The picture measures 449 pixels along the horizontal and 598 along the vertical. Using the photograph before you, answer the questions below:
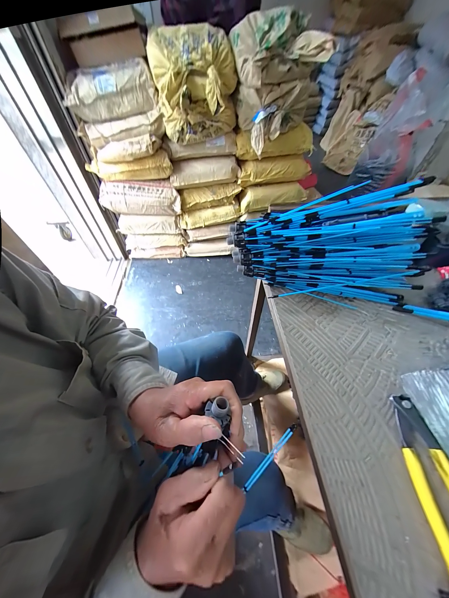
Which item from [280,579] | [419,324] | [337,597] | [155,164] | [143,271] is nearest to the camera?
[419,324]

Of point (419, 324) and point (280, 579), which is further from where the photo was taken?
point (280, 579)

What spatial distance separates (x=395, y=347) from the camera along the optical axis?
33.4 centimetres

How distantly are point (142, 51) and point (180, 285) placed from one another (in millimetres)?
1103

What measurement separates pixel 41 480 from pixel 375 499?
0.322 meters

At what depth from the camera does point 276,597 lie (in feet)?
2.010

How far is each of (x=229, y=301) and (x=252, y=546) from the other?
3.403ft

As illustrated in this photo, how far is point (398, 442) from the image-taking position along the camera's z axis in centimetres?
25.4

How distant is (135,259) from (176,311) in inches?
22.56

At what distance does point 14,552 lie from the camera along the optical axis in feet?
0.466

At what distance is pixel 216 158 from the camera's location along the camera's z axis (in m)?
1.177

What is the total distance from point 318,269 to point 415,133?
6.958 ft

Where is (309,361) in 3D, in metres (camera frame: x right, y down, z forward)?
(0.133, 0.097, 0.319)

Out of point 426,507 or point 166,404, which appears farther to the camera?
point 426,507

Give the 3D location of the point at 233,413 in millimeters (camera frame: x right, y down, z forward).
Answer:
(8, 106, 189)

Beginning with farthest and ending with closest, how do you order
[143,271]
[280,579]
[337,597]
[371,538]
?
1. [143,271]
2. [280,579]
3. [337,597]
4. [371,538]

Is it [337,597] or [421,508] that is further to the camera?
[337,597]

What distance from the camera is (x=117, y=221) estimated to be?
130.2cm

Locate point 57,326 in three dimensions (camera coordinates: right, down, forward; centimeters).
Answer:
(-18.8, 3.1, 22.9)

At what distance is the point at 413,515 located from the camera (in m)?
0.216

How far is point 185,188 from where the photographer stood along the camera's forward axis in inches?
48.40

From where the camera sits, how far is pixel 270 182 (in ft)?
4.149

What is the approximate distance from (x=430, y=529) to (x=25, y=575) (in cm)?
36.0
